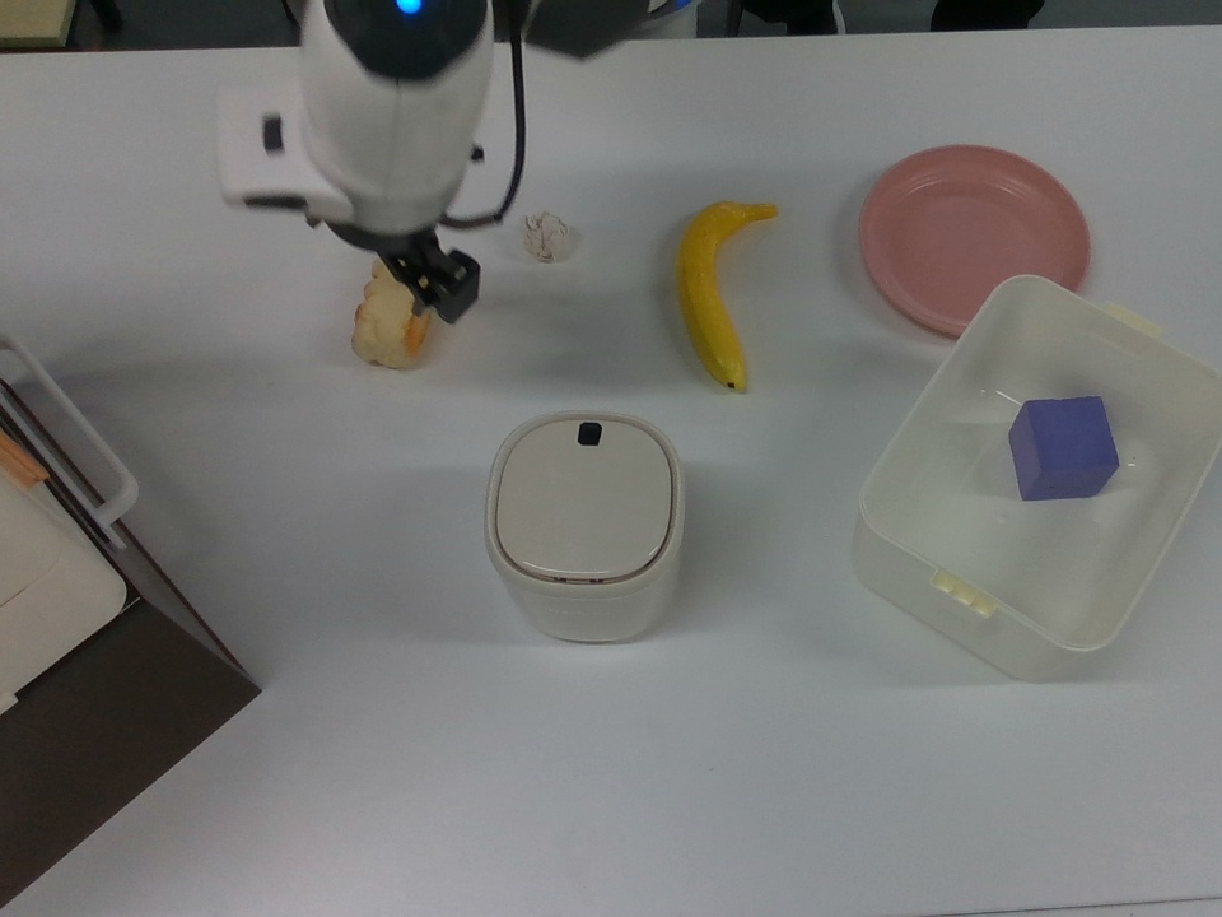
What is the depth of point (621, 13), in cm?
57.3
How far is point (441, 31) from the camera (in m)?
0.480
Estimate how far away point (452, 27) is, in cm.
48.1
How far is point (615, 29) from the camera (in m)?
0.579
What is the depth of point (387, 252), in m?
0.681
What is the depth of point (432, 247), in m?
0.714
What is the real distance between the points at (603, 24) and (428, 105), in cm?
11.9
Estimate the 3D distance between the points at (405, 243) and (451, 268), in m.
0.044
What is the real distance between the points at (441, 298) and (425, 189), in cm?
15.4
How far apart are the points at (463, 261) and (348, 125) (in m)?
0.203
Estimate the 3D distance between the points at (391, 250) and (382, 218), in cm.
7.2
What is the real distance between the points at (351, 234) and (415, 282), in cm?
8.3
